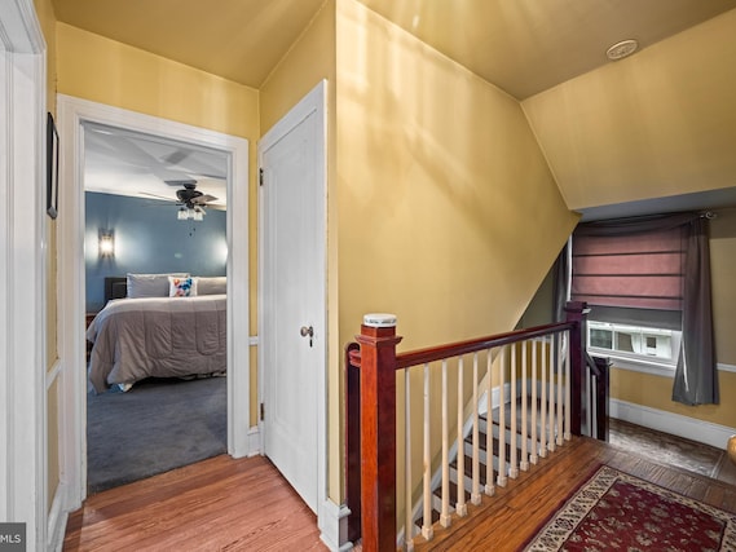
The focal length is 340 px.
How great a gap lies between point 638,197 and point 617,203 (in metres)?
0.15

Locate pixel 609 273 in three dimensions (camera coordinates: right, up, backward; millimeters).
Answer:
(2910, 29, -4277)

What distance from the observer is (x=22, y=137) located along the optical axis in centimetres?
114

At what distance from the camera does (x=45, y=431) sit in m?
1.22

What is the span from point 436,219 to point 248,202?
125 centimetres

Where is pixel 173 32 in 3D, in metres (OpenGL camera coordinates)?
(-1.04, 1.30, -1.76)

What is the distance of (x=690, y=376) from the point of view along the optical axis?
3778mm

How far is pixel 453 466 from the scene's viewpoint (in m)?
2.37

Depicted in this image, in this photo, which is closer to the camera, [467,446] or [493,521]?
[493,521]

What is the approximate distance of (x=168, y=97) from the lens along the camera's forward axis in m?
1.99

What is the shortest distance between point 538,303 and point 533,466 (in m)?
3.06

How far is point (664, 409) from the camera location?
4013 millimetres

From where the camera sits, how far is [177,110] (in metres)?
2.02

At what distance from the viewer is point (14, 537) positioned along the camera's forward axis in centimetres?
108

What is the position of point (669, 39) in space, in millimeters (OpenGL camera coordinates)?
(1660, 1309, -1976)

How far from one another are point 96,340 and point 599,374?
16.1ft

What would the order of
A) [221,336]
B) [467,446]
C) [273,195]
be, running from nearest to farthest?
[273,195] → [467,446] → [221,336]

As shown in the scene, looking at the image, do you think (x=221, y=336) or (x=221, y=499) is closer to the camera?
(x=221, y=499)

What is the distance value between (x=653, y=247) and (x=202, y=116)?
470 cm

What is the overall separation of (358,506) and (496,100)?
2675 millimetres

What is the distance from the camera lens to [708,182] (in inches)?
99.6

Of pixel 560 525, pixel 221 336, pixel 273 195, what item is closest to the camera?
pixel 560 525

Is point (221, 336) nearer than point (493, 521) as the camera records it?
No
